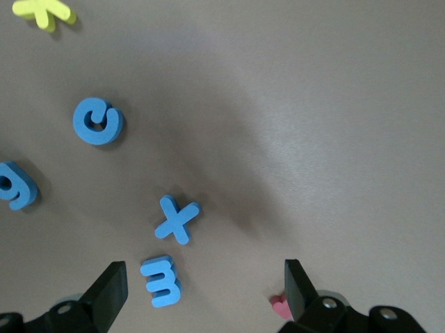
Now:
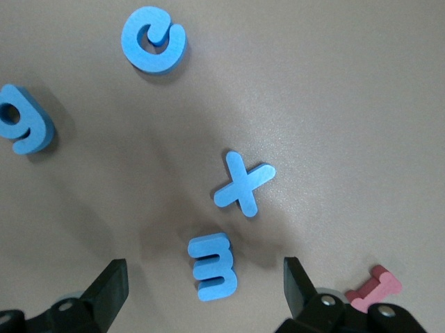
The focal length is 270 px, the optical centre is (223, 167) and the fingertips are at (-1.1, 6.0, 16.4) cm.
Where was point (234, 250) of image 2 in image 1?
[177, 268]
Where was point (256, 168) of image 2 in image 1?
[184, 208]
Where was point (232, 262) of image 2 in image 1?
[174, 278]
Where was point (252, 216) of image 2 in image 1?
[185, 244]
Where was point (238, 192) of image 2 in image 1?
[172, 227]
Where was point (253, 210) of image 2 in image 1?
[185, 239]
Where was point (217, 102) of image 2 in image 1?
[152, 160]
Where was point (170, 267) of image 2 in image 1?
[132, 282]
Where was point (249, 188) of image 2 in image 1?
[180, 223]
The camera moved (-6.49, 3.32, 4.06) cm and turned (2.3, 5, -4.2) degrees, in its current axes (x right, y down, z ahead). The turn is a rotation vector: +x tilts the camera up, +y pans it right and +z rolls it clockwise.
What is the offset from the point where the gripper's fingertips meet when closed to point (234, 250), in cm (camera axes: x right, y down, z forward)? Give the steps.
In image 1: (177, 268)
Lens distortion: small
Without the rotation = (177, 268) rotated by (-2.3, -5, 4.2) degrees = (143, 278)
Parallax in x = 143 − 234 = -91 px
Pixels from centre = 143 − 223 = -80 px
Depth = (focal length × move right − pixels from centre × move ahead) / parallax = (270 × (-6.49) − (-80) × 4.06) / (-91) = (-1752.3 − (-324.8)) / (-91) = -1427.5 / (-91) = 15.7 cm
Right of the camera = (x − centre x) × depth / focal length = (234 − 223) × 15.7 / 270 = 0.6 cm
Down from the camera = (y − centre y) × depth / focal length = (250 − 167) × 15.7 / 270 = 4.8 cm
Offset = (right, down, depth) − fingertips = (0.6, 4.8, 15.7) − (-1.1, 6.0, 16.4) = (1.7, -1.2, -0.7) cm
Between the fingers? maybe
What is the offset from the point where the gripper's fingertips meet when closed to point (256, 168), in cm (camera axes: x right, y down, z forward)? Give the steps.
In image 1: (184, 208)
Lens distortion: small
Without the rotation = (184, 208) rotated by (-2.3, -5, 4.2) degrees = (156, 216)
Parallax in x = 156 − 256 = -100 px
Pixels from centre = 156 − 223 = -67 px
Depth = (focal length × move right − pixels from centre × move ahead) / parallax = (270 × (-6.49) − (-67) × 4.06) / (-100) = (-1752.3 − (-272.02)) / (-100) = -1480.28 / (-100) = 14.8 cm
Right of the camera = (x − centre x) × depth / focal length = (256 − 223) × 14.8 / 270 = 1.8 cm
Down from the camera = (y − centre y) × depth / focal length = (168 − 167) × 14.8 / 270 = 0.1 cm
Offset = (right, down, depth) − fingertips = (1.8, 0.1, 14.8) − (-1.1, 6.0, 16.4) = (2.9, -5.9, -1.6) cm
Between the fingers? no
